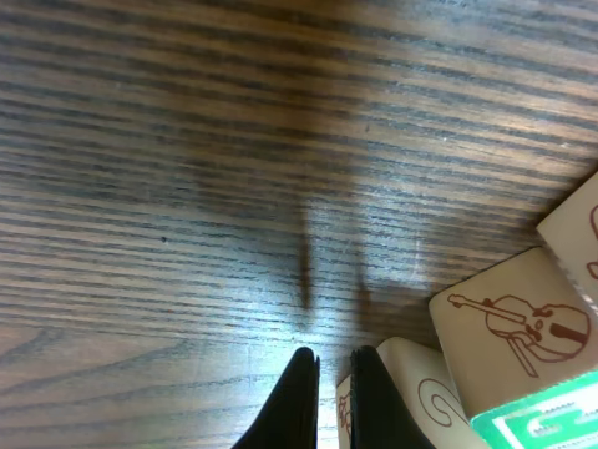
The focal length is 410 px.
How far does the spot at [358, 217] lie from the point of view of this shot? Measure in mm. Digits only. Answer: 83
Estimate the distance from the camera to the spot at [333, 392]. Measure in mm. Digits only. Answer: 120
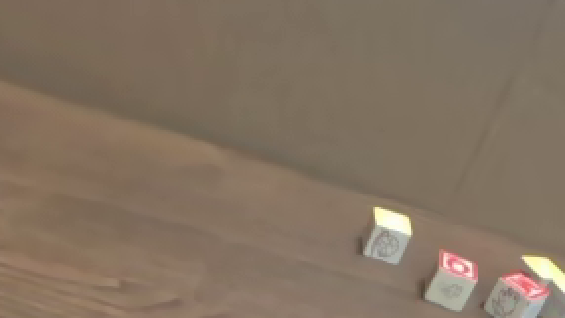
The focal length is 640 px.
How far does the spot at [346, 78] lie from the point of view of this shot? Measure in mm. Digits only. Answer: 589
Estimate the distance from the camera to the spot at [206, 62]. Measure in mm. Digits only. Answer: 597
